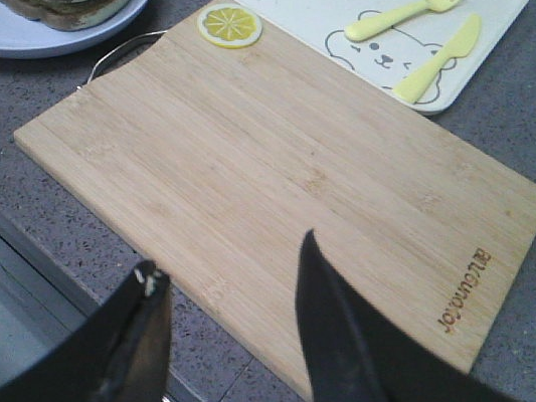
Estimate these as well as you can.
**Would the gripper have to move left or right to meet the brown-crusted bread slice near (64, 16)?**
left

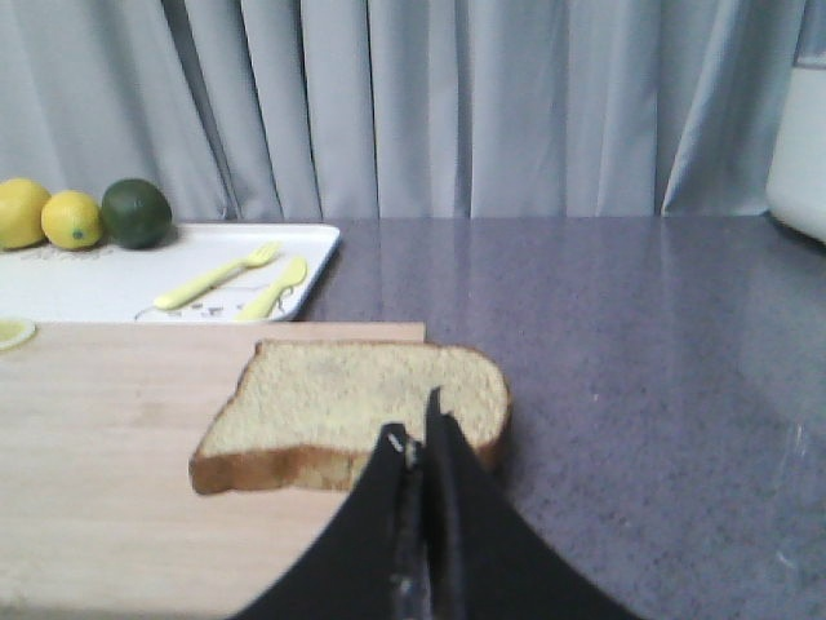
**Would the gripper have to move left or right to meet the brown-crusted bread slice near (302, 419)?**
left

